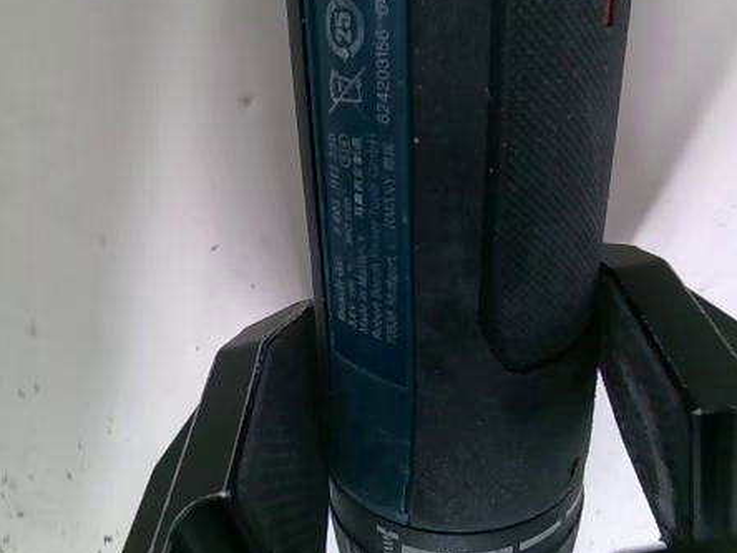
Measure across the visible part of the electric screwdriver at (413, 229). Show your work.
Real size ≈ 3.5 cm
Endpoints: (312, 229), (601, 229)
Size in the image = 601 - 312 = 289 px
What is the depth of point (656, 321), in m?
0.07
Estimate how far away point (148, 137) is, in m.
0.10
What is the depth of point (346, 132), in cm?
7.0
